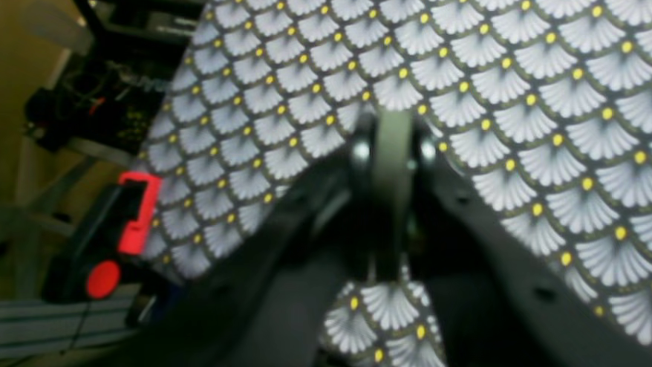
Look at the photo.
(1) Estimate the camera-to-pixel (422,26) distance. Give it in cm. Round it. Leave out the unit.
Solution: 25
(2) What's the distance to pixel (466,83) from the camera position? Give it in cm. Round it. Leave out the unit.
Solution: 23
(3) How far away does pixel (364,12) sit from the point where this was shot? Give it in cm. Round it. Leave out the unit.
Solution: 27
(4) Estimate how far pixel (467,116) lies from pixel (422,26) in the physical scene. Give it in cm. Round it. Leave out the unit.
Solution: 7
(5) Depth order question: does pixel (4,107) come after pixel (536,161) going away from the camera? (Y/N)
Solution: Y.
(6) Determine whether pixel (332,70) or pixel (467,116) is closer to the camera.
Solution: pixel (467,116)
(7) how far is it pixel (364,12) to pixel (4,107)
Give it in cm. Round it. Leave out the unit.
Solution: 181
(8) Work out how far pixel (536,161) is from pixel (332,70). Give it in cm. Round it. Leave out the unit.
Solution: 14
